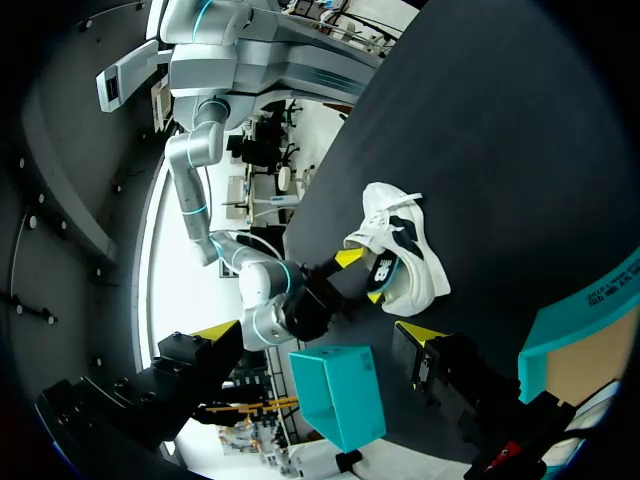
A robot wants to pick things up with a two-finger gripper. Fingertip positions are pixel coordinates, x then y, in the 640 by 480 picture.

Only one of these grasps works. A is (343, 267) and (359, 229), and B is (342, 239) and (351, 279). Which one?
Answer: B

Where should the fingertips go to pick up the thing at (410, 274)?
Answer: [[345, 229], [358, 271]]

